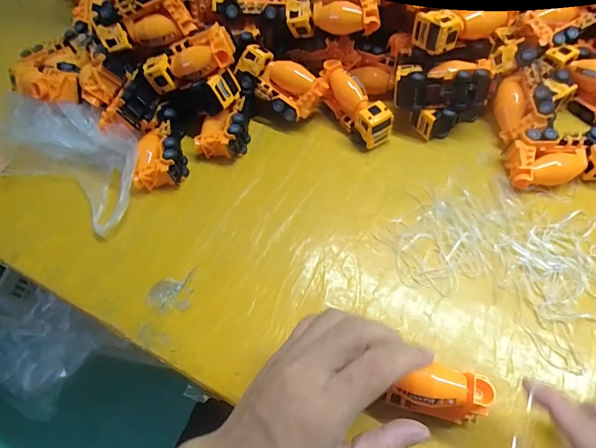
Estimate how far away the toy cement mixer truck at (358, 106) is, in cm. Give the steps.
Opposite edges: (319, 71), (387, 139)
Actual span ≈ 11.1 cm
Span in pixels = √((387 - 319)² + (139 - 71)²) = 96 px
Focal length ≈ 380 px
Depth = focal length · actual span / span in pixels = 380 · 11.1 / 96 = 43.9 cm
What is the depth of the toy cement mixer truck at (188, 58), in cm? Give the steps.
Opposite edges: (147, 80), (232, 39)
Actual span ≈ 10.5 cm
Span in pixels = √((232 - 147)² + (80 - 39)²) = 94 px
Depth = focal length · actual span / span in pixels = 380 · 10.5 / 94 = 42.4 cm
